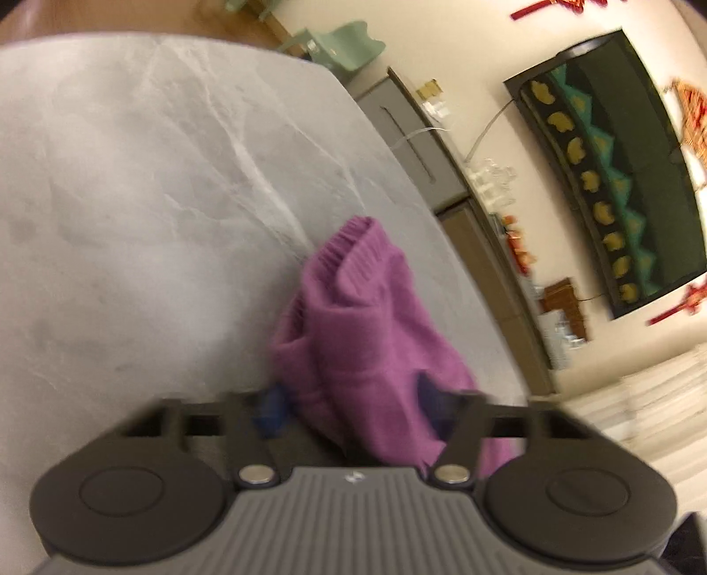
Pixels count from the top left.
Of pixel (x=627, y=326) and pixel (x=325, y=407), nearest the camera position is pixel (x=325, y=407).
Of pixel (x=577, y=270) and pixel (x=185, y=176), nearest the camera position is pixel (x=185, y=176).
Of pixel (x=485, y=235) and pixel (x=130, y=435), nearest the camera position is pixel (x=130, y=435).
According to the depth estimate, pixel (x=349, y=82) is 1.53m from the camera.
